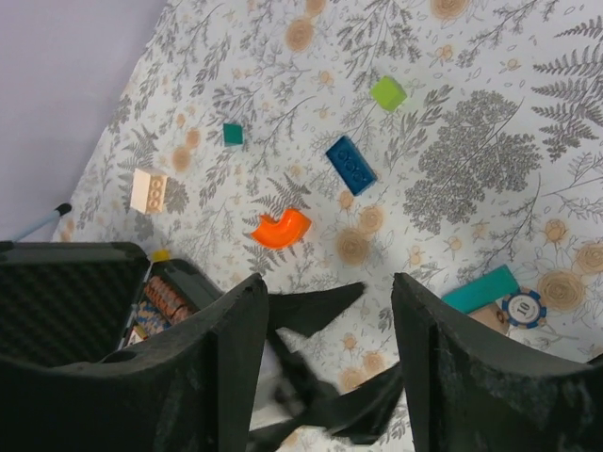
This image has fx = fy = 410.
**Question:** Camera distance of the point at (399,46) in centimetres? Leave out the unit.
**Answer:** 42.7

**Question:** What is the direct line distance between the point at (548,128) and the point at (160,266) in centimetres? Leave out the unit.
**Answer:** 51.7

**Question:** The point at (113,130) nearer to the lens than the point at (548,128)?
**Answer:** No

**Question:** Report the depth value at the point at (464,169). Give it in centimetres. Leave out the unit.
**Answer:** 40.1

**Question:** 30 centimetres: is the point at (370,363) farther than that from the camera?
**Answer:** Yes

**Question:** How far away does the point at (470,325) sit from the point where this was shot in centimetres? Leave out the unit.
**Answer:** 8.9

